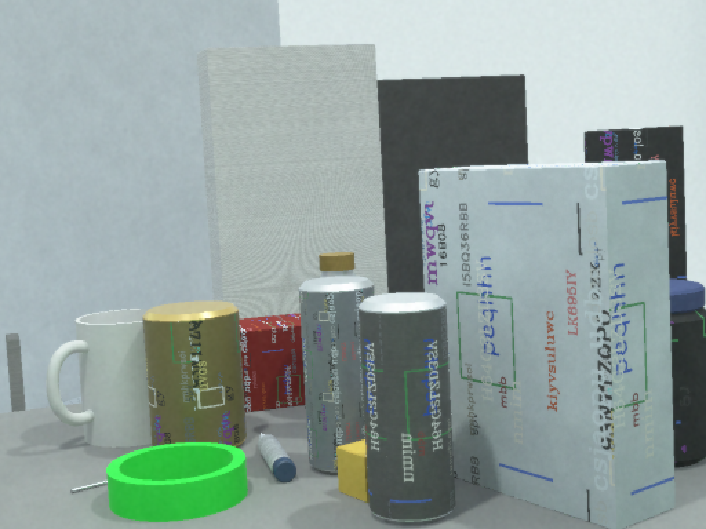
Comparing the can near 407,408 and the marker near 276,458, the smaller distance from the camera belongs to the can.
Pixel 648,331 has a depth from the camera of 24 inches.
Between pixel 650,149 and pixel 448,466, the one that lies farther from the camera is pixel 650,149.
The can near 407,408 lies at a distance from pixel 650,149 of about 12 inches.
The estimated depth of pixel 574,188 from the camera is 23 inches.
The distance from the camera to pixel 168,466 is 28 inches.
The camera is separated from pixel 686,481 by 26 inches.
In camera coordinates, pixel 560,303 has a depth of 24 inches.
